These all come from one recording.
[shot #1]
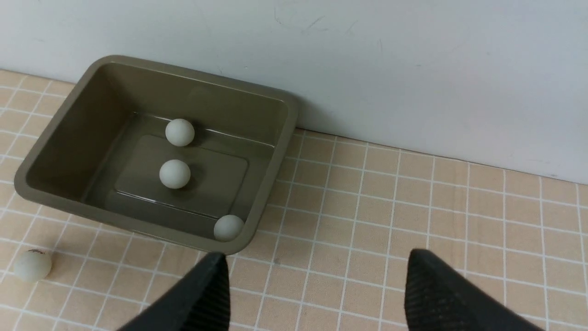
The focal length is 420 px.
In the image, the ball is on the left.
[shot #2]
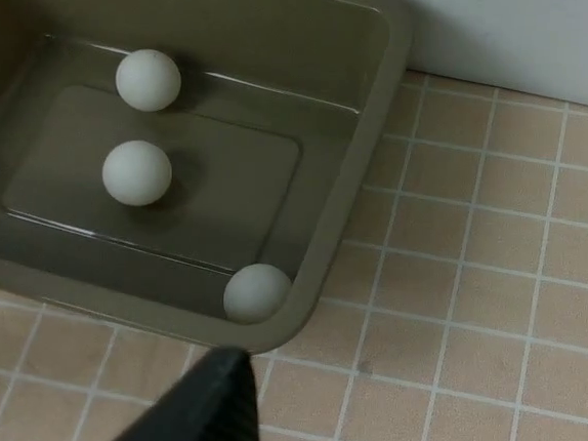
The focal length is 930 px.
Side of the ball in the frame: left.
